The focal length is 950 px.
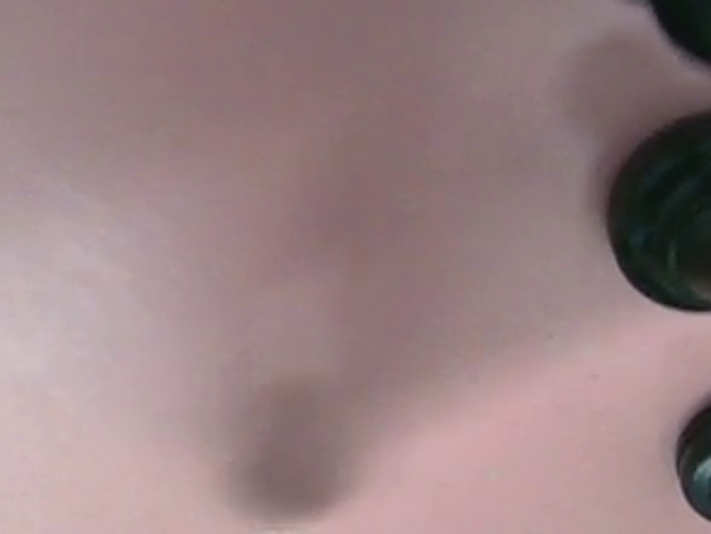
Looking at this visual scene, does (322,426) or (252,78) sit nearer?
(252,78)

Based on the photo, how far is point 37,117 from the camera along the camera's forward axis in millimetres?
86

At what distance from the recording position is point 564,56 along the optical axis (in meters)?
0.086

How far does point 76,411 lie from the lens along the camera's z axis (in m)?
0.104

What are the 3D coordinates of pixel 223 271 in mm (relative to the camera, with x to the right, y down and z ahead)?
(-13, 1, 96)

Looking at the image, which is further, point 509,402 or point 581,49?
point 509,402

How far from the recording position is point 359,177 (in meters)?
0.091

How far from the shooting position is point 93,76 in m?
0.084

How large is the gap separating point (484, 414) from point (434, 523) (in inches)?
0.71

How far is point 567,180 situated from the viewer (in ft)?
0.303

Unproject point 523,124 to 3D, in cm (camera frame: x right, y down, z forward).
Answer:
(1.5, -1.3, 8.9)

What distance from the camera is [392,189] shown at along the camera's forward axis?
0.092 meters

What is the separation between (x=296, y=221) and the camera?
9.3 cm

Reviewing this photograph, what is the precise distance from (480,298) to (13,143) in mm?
49

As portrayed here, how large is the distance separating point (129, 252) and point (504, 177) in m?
0.037

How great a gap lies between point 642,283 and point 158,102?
0.048 m

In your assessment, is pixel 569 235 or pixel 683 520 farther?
pixel 683 520

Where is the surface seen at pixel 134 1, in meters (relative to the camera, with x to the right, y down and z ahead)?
(-0.019, -0.023, 0.081)

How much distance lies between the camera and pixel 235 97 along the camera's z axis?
0.086 meters

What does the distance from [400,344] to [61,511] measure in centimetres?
4.7
